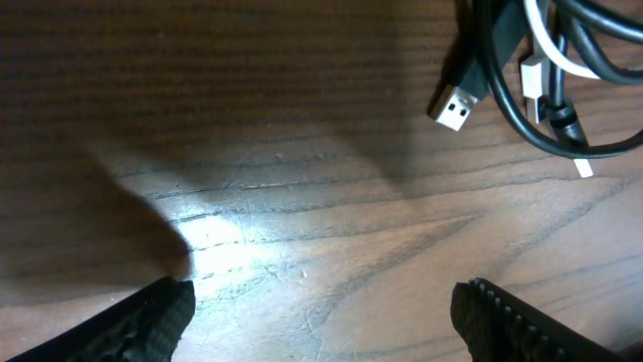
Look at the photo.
(1) Can you confirm the USB plug near x=455, y=107 lies to the right of the end effector? True or false?
Solution: true
(2) Suppose you drive the end effector forward by 2 centimeters. Would you still come up short of the USB plug near x=455, y=107? True or false?
Solution: true
(3) In the wrist cam, what up/down offset separates the end effector's pointing axis from the USB plug near x=455, y=107?
Solution: up: 4.7 centimeters
